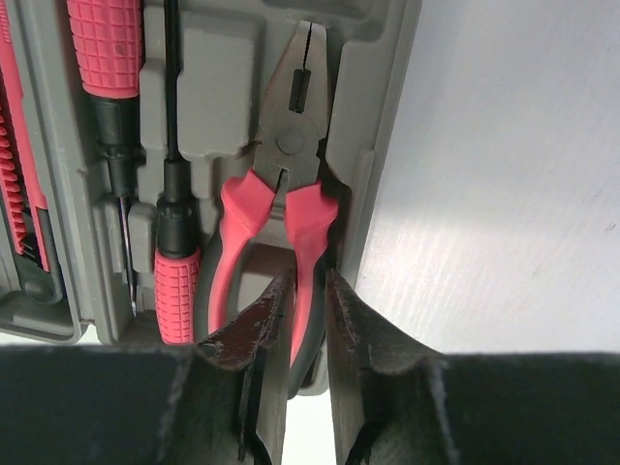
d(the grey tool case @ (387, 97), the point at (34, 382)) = 5 inches
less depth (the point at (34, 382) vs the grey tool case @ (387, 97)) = the point at (34, 382)
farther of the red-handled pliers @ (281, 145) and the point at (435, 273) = the point at (435, 273)
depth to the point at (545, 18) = 5 inches
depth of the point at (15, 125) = 6 inches
